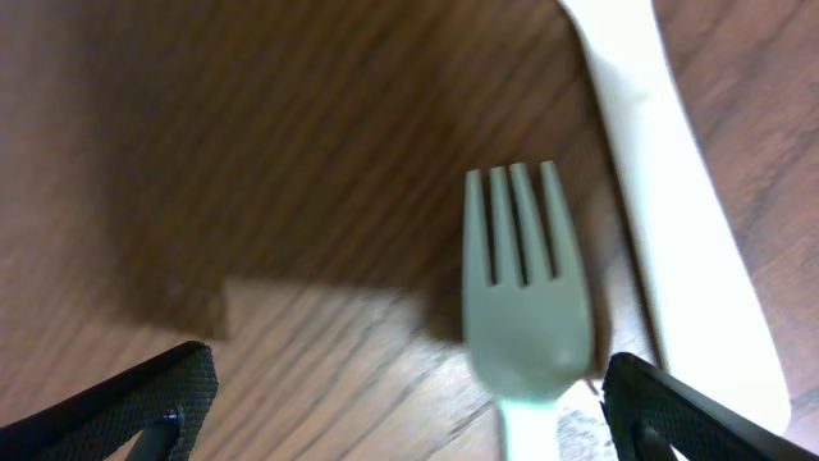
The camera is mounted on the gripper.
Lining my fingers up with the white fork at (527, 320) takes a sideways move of 2.5 centimetres to the right.
